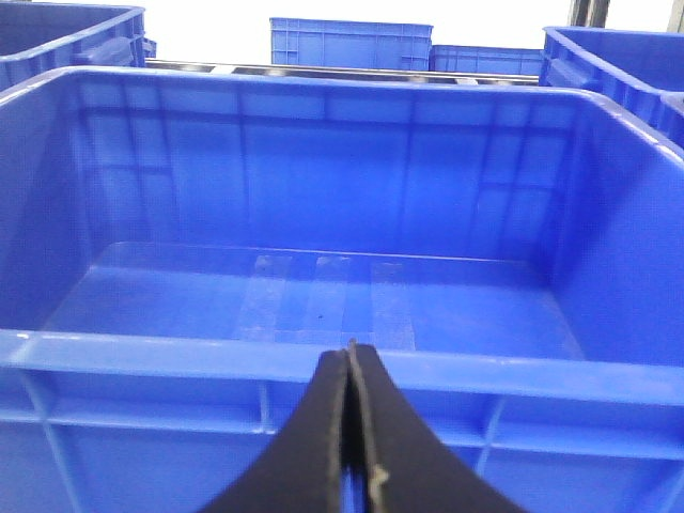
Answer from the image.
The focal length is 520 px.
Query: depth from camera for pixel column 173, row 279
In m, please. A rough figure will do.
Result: 0.45 meters.
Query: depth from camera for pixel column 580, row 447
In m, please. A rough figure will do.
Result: 0.17 meters.
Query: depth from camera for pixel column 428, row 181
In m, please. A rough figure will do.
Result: 0.45 meters.
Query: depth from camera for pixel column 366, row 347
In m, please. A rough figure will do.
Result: 0.11 meters.
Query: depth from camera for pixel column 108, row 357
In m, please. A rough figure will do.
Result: 0.15 meters.
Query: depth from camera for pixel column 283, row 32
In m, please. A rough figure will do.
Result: 1.36 meters.
